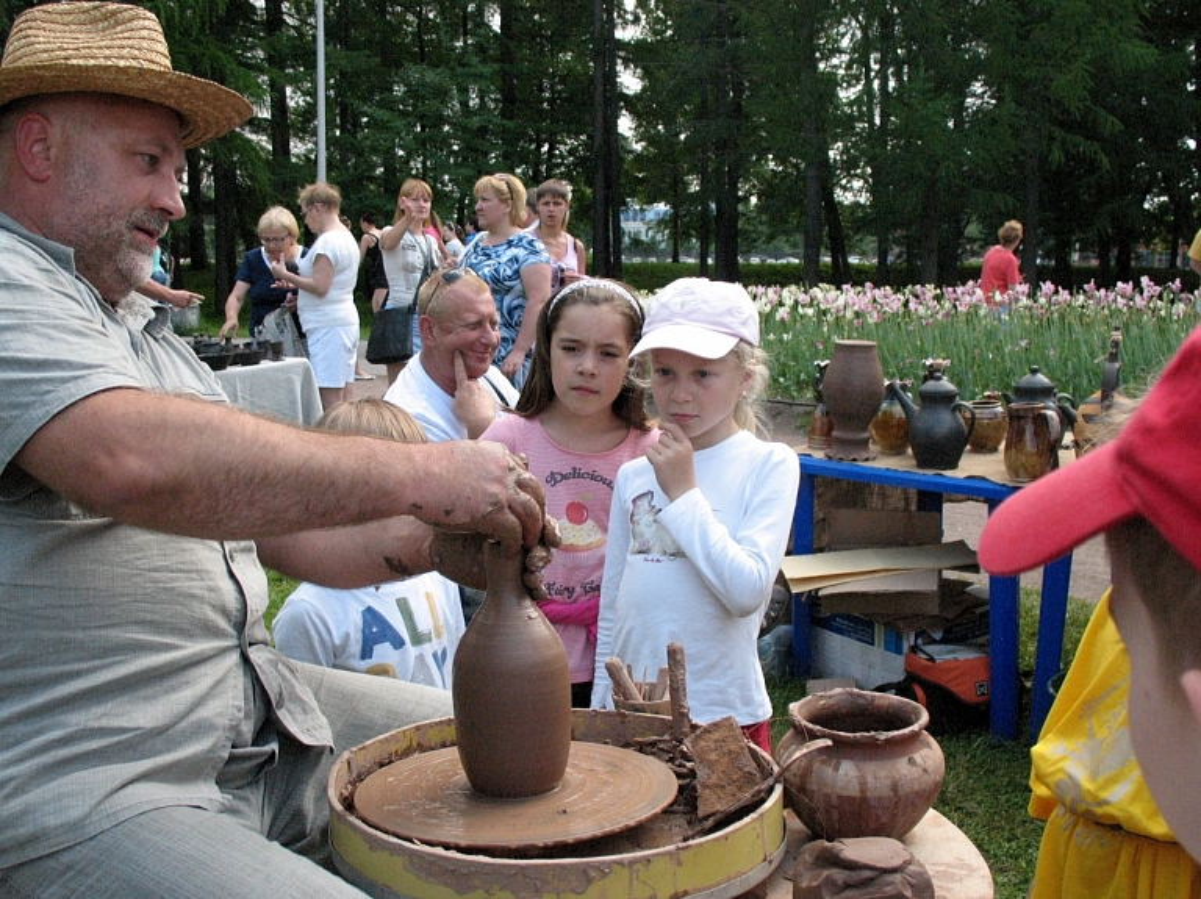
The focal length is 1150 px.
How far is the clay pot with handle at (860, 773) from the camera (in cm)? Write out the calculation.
Edges: (774, 756), (944, 756)
Real size ≈ 31.0 cm
Apparent size = 944 - 774 = 170 px
Distance = focal length * real size / apparent size = 1150 * 31.0 / 170 = 209.7 cm
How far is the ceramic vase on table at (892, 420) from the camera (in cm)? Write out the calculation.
Edges: (888, 393), (891, 455)
Real size ≈ 26.6 cm
Apparent size = sqrt((891 - 888)^2 + (455 - 393)^2) = 62 px
Distance = focal length * real size / apparent size = 1150 * 26.6 / 62 = 493.4 cm
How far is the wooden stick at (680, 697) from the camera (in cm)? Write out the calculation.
Edges: (675, 642), (682, 739)
Real size ≈ 18.7 cm
Apparent size = sqrt((682 - 675)^2 + (739 - 642)^2) = 97 px
Distance = focal length * real size / apparent size = 1150 * 18.7 / 97 = 221.7 cm
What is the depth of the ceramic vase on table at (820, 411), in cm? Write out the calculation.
Edges: (827, 360), (817, 450)
Real size ≈ 39.5 cm
Apparent size = sqrt((827 - 817)^2 + (450 - 360)^2) = 91 px
Distance = focal length * real size / apparent size = 1150 * 39.5 / 91 = 499.2 cm
